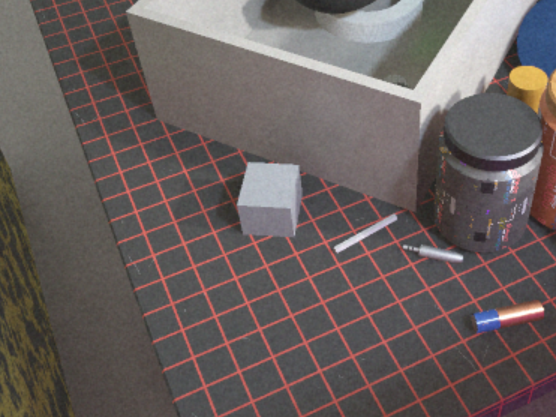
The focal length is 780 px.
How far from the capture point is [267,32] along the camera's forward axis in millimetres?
797

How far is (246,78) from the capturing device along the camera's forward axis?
61.9 centimetres

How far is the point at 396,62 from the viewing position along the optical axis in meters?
0.748

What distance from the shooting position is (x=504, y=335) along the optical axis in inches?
21.53

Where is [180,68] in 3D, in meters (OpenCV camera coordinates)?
(-0.081, -0.117, 0.655)

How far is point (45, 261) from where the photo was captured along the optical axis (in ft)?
5.179

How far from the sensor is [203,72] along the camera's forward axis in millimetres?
643

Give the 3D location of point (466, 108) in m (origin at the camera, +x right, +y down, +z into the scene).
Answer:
(0.136, -0.072, 0.547)

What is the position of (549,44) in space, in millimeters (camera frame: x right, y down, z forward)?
(265, -161, 732)

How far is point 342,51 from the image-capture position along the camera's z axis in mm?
766

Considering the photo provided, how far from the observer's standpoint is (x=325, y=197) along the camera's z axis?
0.648 meters

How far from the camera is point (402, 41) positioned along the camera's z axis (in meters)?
0.768
